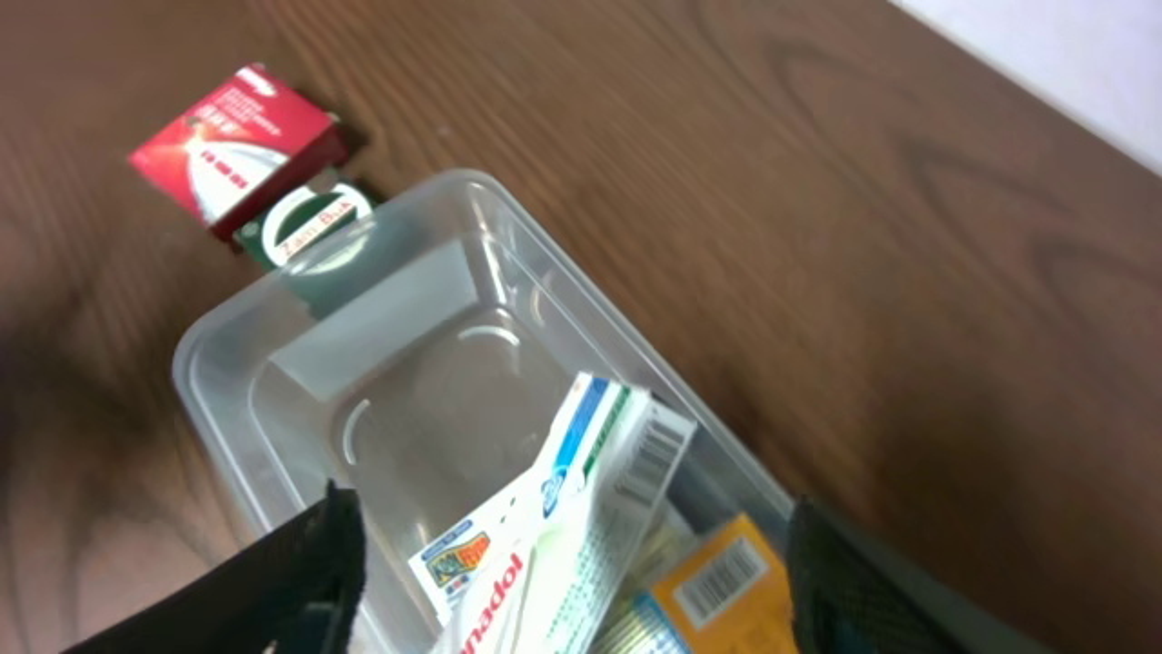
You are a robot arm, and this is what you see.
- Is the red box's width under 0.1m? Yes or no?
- Yes.
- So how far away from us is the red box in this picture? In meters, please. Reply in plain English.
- Roughly 0.313m.
